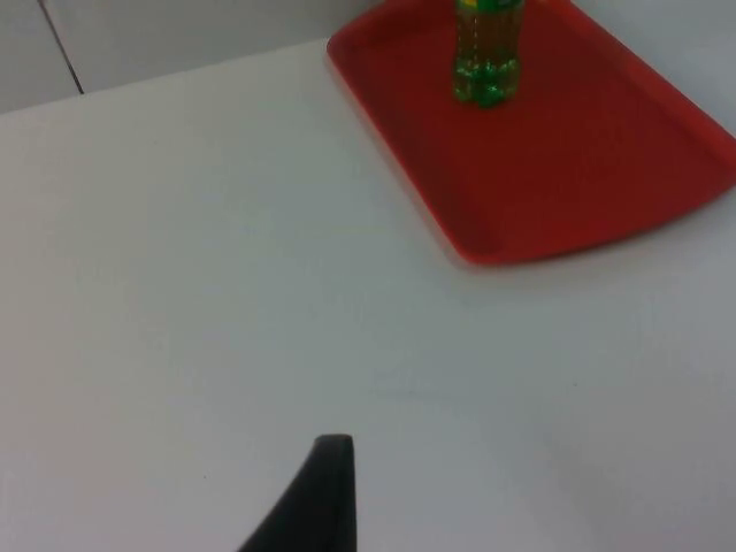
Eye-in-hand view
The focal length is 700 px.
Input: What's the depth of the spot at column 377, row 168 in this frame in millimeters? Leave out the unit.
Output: 610
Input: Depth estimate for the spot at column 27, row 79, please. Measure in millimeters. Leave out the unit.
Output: 685
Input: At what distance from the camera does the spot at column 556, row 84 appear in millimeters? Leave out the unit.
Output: 666
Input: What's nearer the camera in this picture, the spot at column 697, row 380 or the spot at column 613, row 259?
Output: spot at column 697, row 380
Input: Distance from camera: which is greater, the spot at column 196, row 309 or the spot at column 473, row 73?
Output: spot at column 473, row 73
